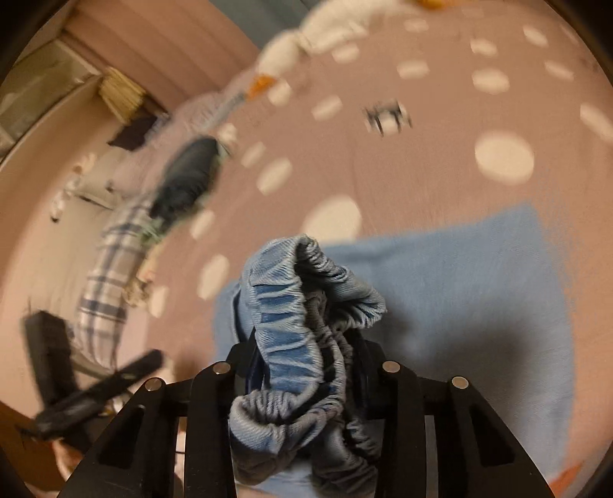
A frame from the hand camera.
i need the depth for the spot at pixel (430, 215)
1) 0.171 m
2) 0.264 m
3) 0.630 m
4) 0.408 m
-> 1)
Could you check if the spot at pixel (129, 206) is closer to the camera than 0.4 m?
1) No
2) Yes
-> 1)
In terms of depth, which comes first from the camera: the spot at pixel (252, 185) or the spot at pixel (404, 379)?
1) the spot at pixel (404, 379)
2) the spot at pixel (252, 185)
-> 1)
